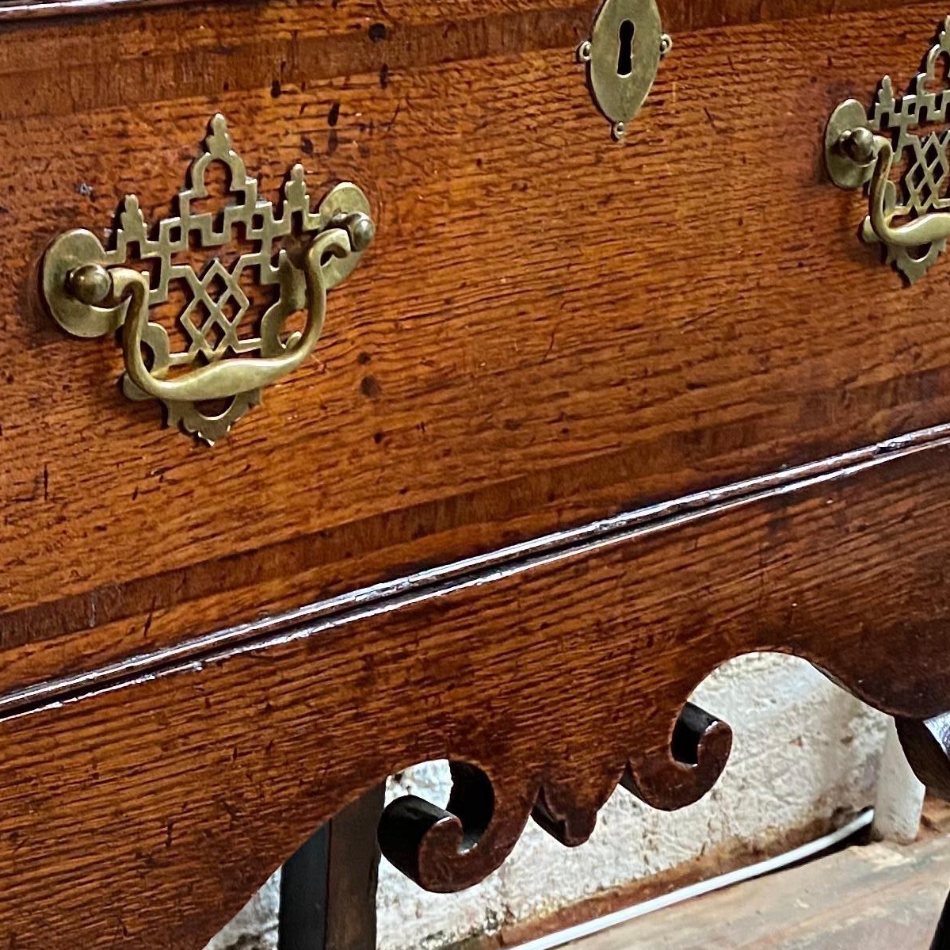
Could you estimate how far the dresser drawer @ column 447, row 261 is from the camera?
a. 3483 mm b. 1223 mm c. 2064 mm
b.
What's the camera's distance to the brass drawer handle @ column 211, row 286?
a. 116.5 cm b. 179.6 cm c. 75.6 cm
a.
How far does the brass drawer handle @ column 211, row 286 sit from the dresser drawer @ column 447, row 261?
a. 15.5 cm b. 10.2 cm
b.
